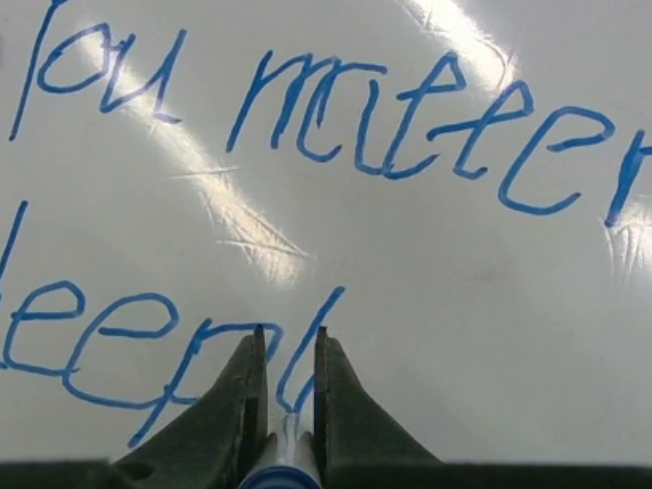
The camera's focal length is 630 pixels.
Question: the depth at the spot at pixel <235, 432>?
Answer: 91 mm

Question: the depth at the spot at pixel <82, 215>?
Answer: 207 mm

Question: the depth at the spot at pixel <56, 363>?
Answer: 202 mm

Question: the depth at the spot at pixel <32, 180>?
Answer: 210 mm

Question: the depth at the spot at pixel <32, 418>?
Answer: 201 mm

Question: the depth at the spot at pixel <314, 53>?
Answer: 203 mm

